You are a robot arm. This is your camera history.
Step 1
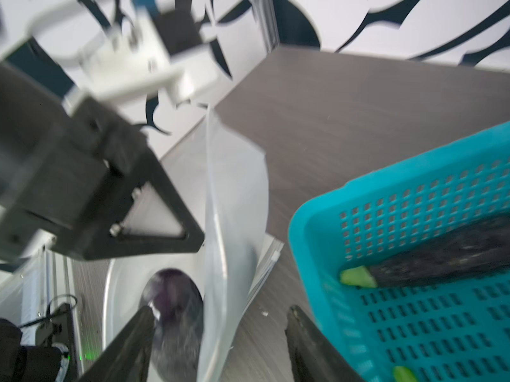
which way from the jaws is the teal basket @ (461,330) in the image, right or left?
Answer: Right
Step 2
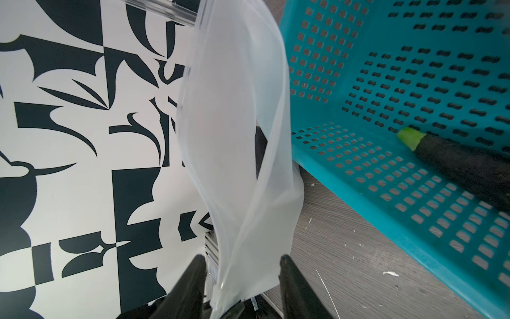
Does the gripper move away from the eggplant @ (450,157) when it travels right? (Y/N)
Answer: N
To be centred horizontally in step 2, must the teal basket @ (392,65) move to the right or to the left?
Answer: Left
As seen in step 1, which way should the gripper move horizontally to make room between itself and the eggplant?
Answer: Left
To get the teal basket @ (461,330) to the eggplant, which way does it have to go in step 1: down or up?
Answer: Up
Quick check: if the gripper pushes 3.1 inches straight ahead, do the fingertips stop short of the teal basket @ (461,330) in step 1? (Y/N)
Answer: N
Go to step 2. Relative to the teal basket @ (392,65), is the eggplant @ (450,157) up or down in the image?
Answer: Down
